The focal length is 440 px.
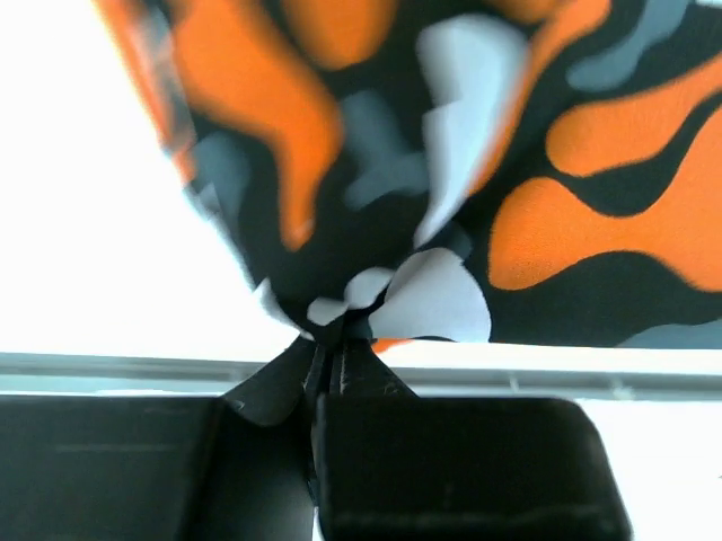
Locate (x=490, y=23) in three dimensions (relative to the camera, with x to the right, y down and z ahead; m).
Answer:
(0.028, -0.051, 0.089)

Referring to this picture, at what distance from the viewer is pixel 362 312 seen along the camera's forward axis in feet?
0.419

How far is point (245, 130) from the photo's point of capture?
105mm

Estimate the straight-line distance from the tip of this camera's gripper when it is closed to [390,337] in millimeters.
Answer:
22

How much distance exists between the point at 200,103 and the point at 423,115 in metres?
0.051

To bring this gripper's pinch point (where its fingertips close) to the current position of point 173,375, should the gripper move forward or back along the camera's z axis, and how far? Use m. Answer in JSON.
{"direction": "forward", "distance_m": 0.051}

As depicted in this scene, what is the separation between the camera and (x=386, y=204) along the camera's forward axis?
0.118 metres

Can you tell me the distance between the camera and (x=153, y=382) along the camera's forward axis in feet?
0.667

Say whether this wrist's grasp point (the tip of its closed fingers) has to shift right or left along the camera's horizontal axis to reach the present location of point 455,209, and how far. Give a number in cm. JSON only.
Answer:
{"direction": "right", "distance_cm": 3.4}

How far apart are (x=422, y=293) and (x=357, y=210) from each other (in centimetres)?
3.5

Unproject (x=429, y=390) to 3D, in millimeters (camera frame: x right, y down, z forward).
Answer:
(36, 55, 209)

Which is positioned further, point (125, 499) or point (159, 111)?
point (159, 111)

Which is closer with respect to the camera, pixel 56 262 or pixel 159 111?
pixel 159 111

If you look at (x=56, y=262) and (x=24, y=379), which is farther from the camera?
(x=24, y=379)

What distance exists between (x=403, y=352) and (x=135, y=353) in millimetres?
112

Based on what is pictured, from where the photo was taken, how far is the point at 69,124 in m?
0.103

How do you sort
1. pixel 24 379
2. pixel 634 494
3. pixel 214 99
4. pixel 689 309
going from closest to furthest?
1. pixel 214 99
2. pixel 689 309
3. pixel 24 379
4. pixel 634 494

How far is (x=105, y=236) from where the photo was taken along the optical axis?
0.132 meters

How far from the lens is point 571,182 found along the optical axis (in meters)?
0.120

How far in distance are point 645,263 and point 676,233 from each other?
0.48 inches

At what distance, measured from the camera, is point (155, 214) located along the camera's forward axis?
12.5 centimetres

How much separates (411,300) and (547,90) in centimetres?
6.6

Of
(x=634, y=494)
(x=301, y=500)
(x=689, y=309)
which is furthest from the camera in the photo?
(x=634, y=494)

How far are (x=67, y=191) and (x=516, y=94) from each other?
0.118m

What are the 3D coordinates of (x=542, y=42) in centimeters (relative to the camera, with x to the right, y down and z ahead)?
(4.0, -4.9, 9.3)

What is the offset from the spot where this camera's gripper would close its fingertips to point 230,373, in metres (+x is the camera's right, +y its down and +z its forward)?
(-0.050, 0.028, 0.050)

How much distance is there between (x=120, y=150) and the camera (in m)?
0.109
